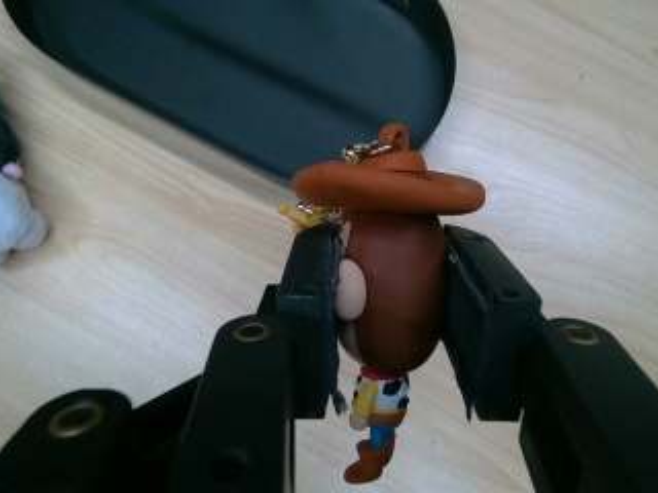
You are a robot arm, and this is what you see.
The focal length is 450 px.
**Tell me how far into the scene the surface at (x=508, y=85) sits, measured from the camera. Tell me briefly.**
Depth: 28.7 cm.

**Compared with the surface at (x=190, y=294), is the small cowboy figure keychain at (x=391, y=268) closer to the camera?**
yes

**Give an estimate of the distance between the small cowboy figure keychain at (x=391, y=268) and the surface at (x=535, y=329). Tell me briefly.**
The distance is about 3.1 cm.

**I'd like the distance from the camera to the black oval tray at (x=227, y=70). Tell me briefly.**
About 29.5 cm.

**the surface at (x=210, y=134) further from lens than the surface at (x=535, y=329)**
yes

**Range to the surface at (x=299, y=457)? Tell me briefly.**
It's roughly 27.1 cm from the lens.

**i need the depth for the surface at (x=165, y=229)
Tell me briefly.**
Approximately 29.0 cm.

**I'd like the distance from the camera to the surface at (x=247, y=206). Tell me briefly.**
28.8 cm from the camera.

